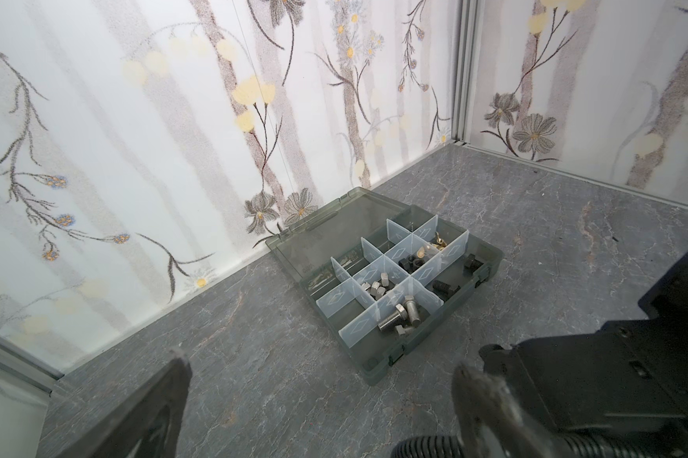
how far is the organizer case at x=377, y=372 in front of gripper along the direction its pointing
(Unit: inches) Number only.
6.2
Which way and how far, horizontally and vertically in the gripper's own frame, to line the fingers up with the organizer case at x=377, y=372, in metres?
0.078 right, 0.229 down
